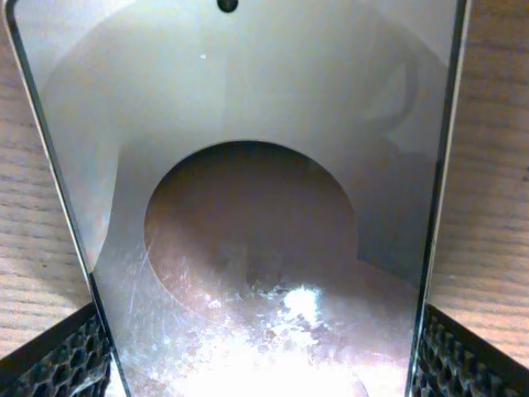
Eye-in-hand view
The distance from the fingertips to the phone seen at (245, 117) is 56 millimeters.
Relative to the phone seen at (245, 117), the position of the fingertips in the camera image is lower.
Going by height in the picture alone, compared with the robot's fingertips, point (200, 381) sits lower.
